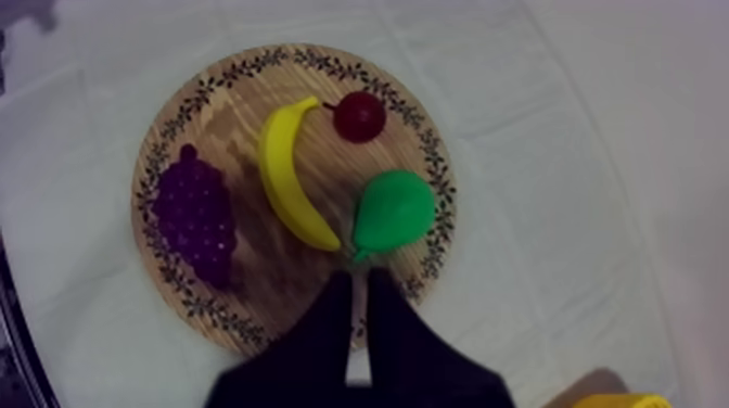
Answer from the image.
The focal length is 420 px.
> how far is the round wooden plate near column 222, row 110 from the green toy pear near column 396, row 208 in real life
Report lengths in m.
~0.191 metres
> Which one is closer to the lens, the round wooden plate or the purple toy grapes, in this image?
The purple toy grapes, by the look of it.
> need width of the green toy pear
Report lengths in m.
About 0.066 metres.
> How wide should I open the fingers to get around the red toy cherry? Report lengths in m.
Around 0.049 metres, I'd say.
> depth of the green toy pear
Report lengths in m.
The green toy pear sits about 0.344 metres away.
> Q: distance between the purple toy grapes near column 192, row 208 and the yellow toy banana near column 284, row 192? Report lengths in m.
I'd say 0.078 metres.
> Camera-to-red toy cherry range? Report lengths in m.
That's 0.366 metres.
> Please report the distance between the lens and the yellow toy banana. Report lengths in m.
Its depth is about 0.345 metres.
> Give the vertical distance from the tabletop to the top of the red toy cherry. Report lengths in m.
It reaches 0.042 metres.
